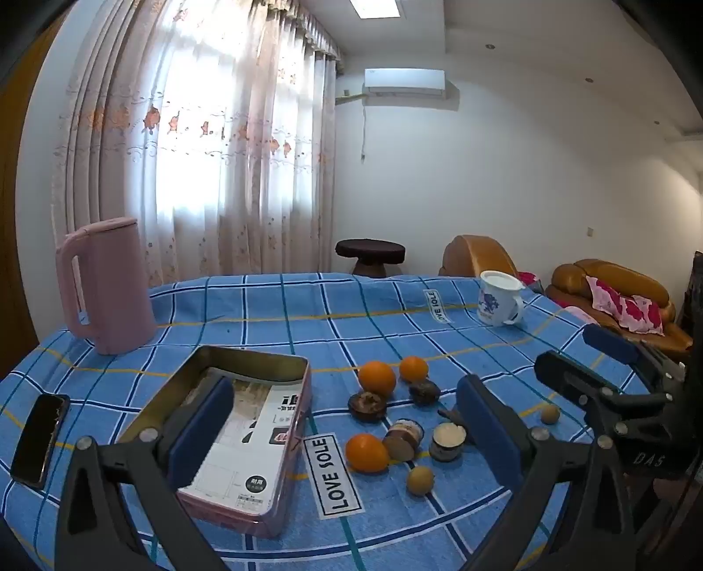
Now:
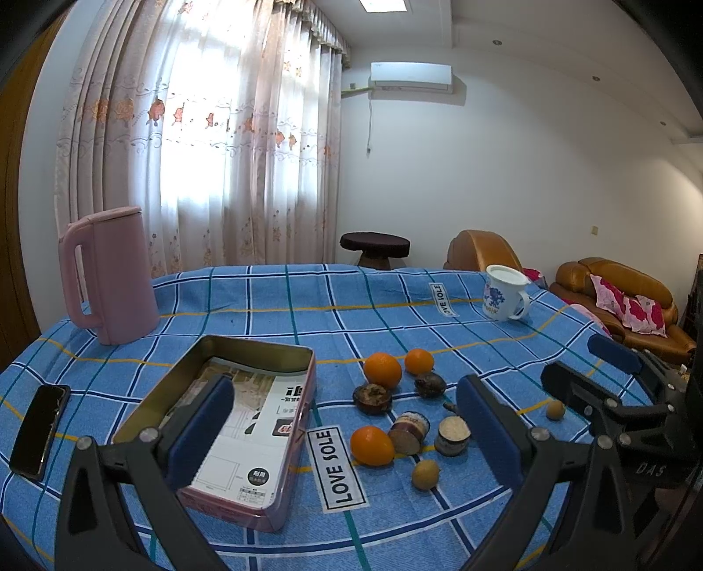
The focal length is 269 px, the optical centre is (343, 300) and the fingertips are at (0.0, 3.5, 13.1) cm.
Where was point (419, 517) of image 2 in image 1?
[415, 522]
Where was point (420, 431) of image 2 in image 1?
[414, 438]
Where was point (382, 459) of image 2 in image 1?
[377, 466]
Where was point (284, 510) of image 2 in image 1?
[281, 516]
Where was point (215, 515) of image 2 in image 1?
[215, 522]
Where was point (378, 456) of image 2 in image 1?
[373, 463]
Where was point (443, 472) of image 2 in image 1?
[438, 477]
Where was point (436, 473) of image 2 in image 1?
[431, 478]
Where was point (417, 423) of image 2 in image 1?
[411, 430]
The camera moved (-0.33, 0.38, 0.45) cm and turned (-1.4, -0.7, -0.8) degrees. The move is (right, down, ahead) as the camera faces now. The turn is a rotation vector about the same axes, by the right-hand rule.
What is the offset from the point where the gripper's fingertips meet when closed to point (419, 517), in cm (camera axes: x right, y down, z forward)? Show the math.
In image 1: (415, 522)
Lens distortion: too large to triangulate
Depth ≈ 15.6 cm
Right of the camera ≈ 6.1 cm
Down from the camera ≈ 17.4 cm
Offset = (right, down, depth) − fingertips = (6.1, 17.4, 15.6) − (0.0, 3.5, 13.1) = (6.1, 13.9, 2.5) cm
Between the fingers? no
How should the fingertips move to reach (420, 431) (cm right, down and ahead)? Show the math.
In image 1: (414, 438)
Lens distortion: too large to triangulate
Depth ≈ 21.6 cm
Right of the camera ≈ 6.9 cm
Down from the camera ≈ 11.9 cm
Offset = (right, down, depth) − fingertips = (6.9, 11.9, 21.6) − (0.0, 3.5, 13.1) = (6.9, 8.4, 8.5) cm
Between the fingers? no
